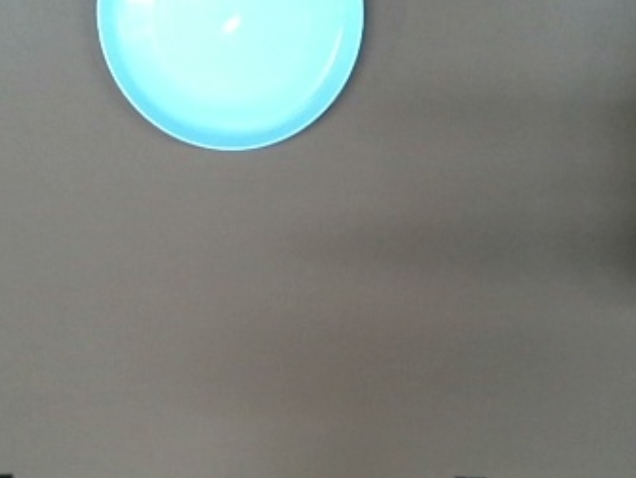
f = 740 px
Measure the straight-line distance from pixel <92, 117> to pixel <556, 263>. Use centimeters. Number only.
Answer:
37.5
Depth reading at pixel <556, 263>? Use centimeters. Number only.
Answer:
59.0
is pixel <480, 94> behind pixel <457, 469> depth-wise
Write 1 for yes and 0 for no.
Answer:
0
